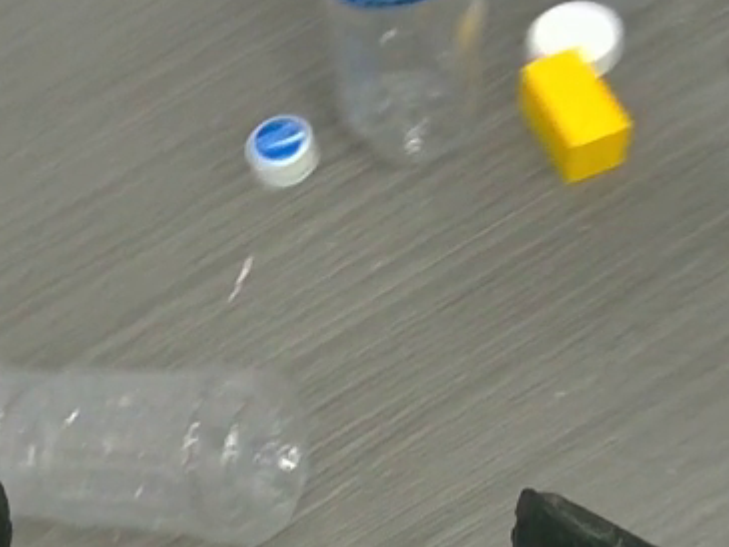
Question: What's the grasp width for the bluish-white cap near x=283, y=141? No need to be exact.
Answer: 32 millimeters

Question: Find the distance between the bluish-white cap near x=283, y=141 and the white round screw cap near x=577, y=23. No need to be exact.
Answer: 145 millimeters

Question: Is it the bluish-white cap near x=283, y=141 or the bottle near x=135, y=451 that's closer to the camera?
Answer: the bottle

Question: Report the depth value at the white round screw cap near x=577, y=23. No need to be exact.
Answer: 393 millimeters

